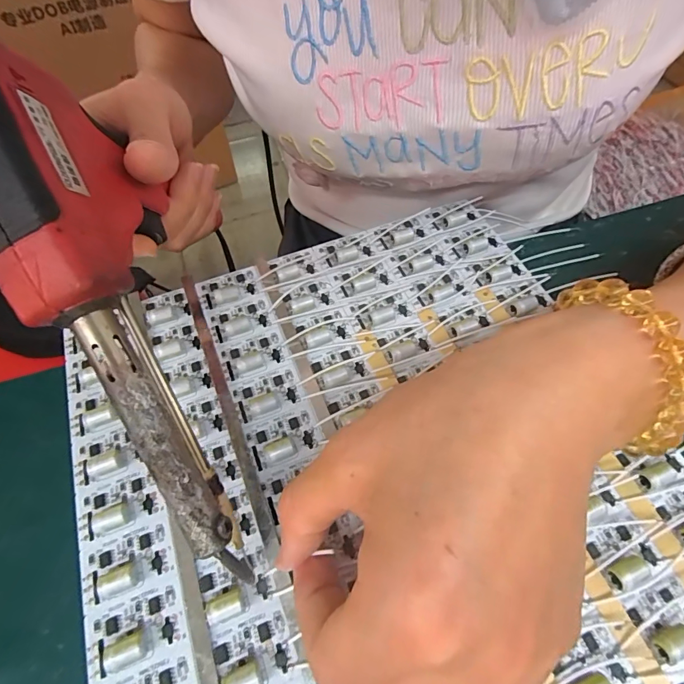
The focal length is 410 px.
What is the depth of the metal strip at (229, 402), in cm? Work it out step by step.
Edges: (185, 273), (274, 556)
Actual span: about 13.8 cm
Apparent span = sqrt((274 - 185)^2 + (556 - 273)^2) = 297 px
Distance = focal length * actual span / apparent span = 410 * 13.8 / 297 = 19.1 cm
